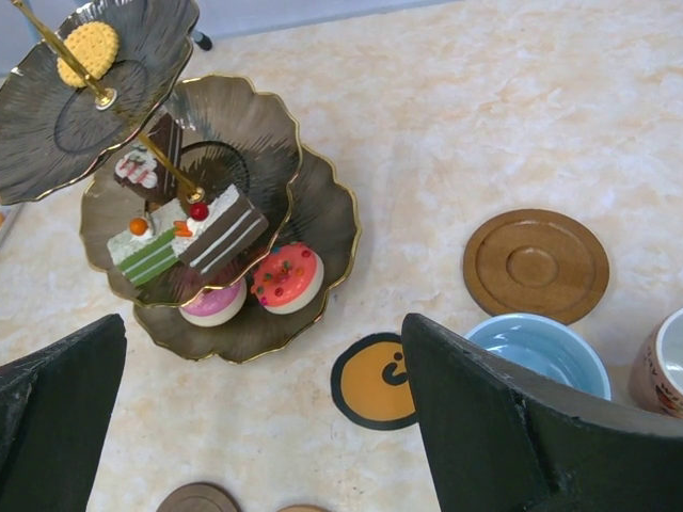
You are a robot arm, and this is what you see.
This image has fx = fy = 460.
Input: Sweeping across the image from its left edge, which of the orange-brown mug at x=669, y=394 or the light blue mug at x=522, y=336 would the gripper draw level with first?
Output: the light blue mug
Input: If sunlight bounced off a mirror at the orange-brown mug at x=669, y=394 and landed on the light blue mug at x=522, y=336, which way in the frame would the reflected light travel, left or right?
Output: left
